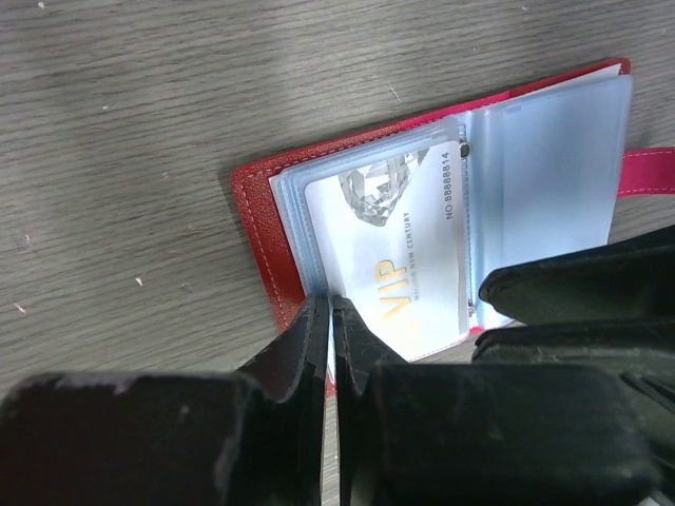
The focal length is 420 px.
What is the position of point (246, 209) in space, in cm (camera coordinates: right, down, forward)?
(-3.0, -1.5, 13.3)

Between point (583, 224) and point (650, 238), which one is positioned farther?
point (583, 224)

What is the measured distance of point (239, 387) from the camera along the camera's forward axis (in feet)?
0.11

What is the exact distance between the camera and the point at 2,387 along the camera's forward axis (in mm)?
133

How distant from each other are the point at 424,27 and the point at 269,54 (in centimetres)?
5.2

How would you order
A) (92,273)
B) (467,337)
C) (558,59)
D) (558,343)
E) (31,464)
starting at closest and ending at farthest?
1. (31,464)
2. (558,343)
3. (92,273)
4. (558,59)
5. (467,337)

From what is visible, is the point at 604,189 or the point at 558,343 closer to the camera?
the point at 558,343

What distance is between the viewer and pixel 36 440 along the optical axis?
0.100ft

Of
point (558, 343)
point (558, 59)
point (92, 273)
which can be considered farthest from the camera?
point (558, 59)

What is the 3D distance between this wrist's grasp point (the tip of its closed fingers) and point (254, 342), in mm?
33

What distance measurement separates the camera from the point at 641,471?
2.9cm

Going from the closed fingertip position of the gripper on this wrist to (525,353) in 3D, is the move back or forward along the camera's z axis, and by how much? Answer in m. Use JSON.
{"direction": "back", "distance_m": 0.044}

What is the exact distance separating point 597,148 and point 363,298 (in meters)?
0.11

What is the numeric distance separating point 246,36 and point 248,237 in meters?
0.06

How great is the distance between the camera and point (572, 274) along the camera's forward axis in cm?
12.7

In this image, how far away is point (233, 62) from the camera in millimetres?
119

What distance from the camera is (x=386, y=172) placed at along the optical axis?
137 millimetres

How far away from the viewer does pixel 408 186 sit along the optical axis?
0.14m

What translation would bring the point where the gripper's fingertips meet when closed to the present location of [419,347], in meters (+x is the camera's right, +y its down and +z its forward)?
(0.036, 0.019, 0.020)

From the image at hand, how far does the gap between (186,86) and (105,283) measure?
66 millimetres

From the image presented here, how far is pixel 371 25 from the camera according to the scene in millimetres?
128

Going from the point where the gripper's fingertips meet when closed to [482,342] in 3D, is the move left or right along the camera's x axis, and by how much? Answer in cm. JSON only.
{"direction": "right", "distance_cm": 4.3}

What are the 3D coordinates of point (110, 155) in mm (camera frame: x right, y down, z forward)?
(-66, -29, 118)

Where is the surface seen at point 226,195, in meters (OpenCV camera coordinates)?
(-0.036, -0.019, 0.133)

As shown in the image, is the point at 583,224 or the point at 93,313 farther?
the point at 583,224

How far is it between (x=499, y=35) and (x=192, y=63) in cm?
10.3

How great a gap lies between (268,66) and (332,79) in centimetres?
2.0
